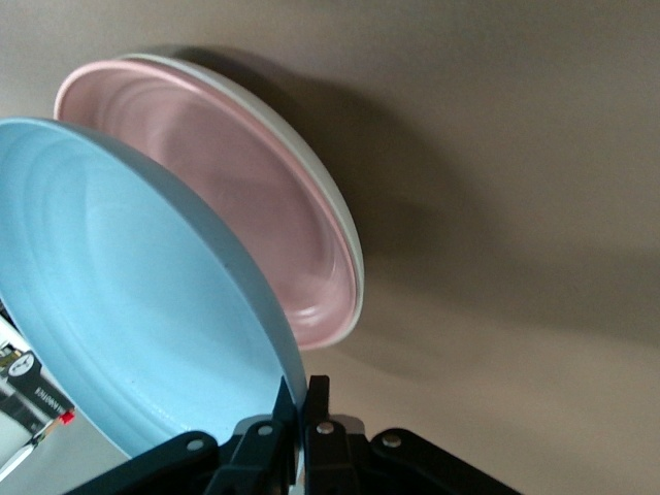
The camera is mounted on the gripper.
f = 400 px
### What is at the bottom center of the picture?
A black robotic gripper

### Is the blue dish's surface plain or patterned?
Plain

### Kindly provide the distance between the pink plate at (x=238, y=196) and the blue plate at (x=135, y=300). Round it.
8 cm

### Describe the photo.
A black gripper holds a light blue plate in front of a pink plate and a whitish one on a beige-grey surface, with some equipment at the lower left.

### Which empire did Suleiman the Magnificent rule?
Suleiman the Magnificent ruled the Ottoman Empire.

